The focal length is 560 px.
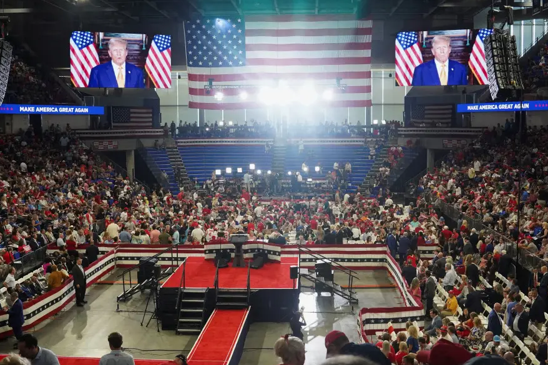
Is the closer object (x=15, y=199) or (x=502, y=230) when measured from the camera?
(x=502, y=230)

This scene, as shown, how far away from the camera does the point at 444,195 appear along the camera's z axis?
24.6 m

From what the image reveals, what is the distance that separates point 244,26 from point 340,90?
6.44m

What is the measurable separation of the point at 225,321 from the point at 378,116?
31.1 m

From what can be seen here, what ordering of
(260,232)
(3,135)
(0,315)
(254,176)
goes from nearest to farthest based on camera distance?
(0,315) → (260,232) → (3,135) → (254,176)

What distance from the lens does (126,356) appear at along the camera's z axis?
6030 mm

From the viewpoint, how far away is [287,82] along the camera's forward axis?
32.8m

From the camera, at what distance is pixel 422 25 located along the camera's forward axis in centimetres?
3655

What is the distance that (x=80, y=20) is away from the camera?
3604cm

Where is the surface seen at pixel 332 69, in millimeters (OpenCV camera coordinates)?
(3264, -6312, 30929)

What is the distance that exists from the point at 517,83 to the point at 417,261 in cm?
604

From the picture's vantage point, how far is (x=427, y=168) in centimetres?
3209

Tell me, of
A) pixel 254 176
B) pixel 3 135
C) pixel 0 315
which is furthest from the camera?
pixel 254 176

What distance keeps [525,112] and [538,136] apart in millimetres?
4841

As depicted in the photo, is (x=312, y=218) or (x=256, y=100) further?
(x=256, y=100)

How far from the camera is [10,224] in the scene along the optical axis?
732 inches

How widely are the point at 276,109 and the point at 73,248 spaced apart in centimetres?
2567

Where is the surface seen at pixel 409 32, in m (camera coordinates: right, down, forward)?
(7.03, -7.80, 28.62)

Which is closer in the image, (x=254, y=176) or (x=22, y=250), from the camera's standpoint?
(x=22, y=250)

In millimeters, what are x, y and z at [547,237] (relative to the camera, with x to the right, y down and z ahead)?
(7626, 1533, 15381)

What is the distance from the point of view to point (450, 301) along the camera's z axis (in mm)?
12960

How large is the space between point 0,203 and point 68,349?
8.70 metres

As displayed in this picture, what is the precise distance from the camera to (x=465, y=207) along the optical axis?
21078 millimetres
